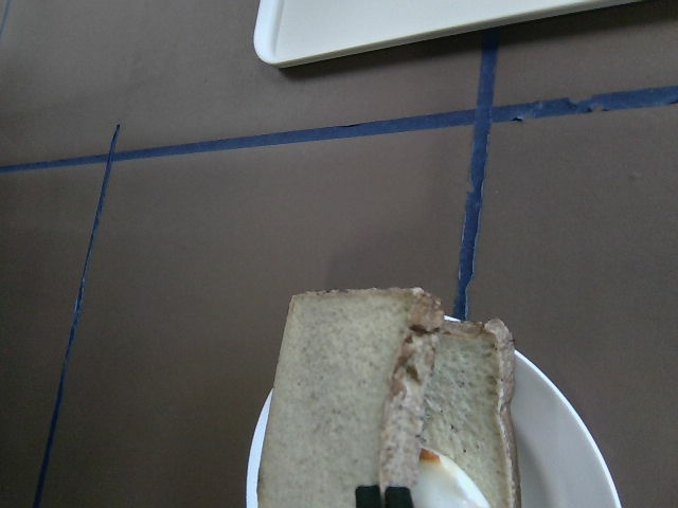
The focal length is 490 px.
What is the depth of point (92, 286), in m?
0.491
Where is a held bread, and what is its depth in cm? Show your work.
Location: (340, 413)
Endpoints: (389, 288), (389, 486)
Size in the image = 486 − 288 = 198 px
Physical size ≈ 5.9 cm
Distance from the camera = focal length × physical size / size in the image = 490 × 5.9 / 198 = 14.6 cm
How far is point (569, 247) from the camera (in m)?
0.254
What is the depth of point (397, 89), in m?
0.332
